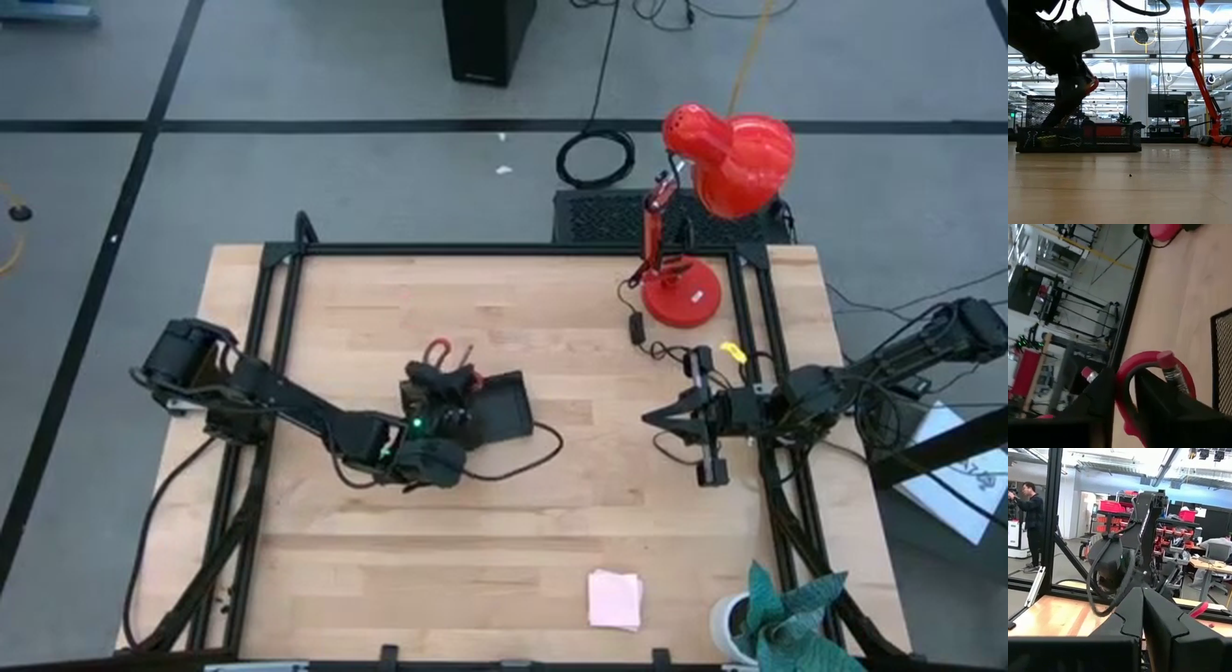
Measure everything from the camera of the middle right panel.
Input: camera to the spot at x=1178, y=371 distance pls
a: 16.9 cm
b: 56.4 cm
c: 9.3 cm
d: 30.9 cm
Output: c
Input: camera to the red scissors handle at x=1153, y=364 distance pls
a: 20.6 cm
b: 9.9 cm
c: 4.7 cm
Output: b
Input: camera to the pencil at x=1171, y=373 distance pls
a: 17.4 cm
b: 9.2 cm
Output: b
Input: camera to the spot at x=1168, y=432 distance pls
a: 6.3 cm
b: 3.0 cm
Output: a
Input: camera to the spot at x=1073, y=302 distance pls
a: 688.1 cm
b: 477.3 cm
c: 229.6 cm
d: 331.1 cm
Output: d
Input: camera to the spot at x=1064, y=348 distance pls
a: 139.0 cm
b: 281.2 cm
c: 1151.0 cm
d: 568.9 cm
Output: b
